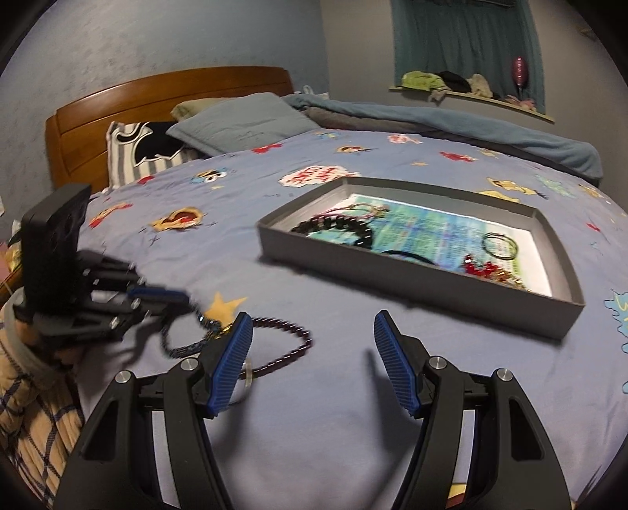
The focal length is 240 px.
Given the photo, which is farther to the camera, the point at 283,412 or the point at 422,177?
the point at 422,177

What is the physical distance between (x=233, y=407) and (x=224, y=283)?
120mm

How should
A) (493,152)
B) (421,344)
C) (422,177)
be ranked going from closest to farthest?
1. (421,344)
2. (422,177)
3. (493,152)

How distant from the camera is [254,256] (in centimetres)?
25.1

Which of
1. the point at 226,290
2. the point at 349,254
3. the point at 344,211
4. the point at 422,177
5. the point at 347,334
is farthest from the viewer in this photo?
the point at 422,177

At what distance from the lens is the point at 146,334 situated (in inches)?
6.82

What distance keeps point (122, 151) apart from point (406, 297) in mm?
1145

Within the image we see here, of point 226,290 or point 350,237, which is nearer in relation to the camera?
point 226,290

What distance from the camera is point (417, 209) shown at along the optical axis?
0.298 metres

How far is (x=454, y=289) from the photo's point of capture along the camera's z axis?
0.137 meters

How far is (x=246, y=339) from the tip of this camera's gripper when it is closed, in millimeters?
39

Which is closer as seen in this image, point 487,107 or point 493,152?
point 493,152

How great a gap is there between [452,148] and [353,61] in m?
1.871

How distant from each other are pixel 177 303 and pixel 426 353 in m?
0.191

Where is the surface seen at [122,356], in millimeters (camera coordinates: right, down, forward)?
(-169, 89, 153)

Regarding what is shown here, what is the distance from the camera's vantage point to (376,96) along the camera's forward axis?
1908mm

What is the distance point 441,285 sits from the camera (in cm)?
14.2

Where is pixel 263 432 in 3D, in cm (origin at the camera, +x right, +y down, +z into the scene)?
(-2.6, 9.4, 10.3)

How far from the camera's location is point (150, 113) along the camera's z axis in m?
0.858

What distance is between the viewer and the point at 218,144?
790 mm

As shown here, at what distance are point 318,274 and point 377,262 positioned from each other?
0.190 ft

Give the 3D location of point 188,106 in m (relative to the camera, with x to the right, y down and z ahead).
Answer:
(-0.630, -0.782, 0.947)

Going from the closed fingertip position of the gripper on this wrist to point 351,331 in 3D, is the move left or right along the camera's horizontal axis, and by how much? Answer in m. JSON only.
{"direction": "right", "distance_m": 0.025}

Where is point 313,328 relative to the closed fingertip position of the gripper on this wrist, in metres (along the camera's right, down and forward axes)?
(0.000, 0.011, 0.028)

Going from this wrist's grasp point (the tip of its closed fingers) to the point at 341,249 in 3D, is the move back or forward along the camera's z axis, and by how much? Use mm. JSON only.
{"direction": "forward", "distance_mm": 47}

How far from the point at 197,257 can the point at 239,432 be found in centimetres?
20.1

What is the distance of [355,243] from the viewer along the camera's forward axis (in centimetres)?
22.0
